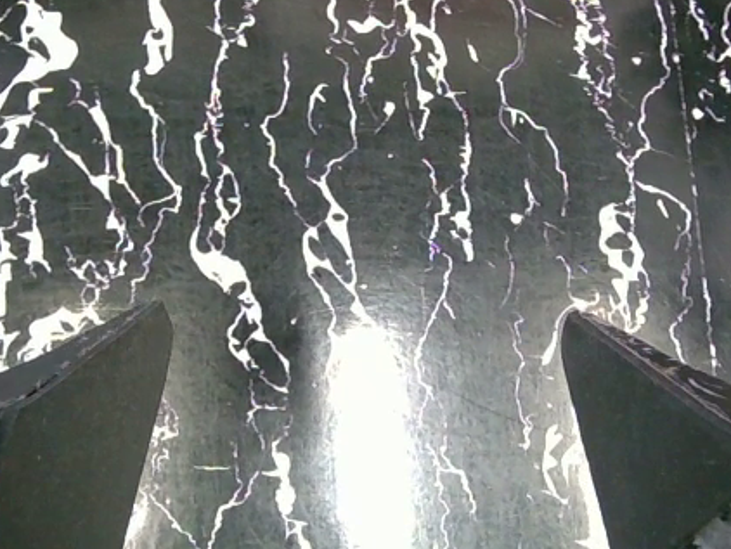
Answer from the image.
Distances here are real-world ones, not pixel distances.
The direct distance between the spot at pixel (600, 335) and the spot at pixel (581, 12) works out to 32 cm.
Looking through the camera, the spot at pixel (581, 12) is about 38 cm away.
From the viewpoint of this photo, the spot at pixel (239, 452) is 33 cm away.
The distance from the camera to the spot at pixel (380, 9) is 36 cm.
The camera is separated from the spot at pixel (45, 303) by 32 cm.
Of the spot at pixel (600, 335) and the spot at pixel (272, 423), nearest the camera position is the spot at pixel (600, 335).
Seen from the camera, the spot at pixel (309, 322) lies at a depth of 34 cm.
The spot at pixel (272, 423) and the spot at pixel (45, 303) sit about 12 cm from each other.
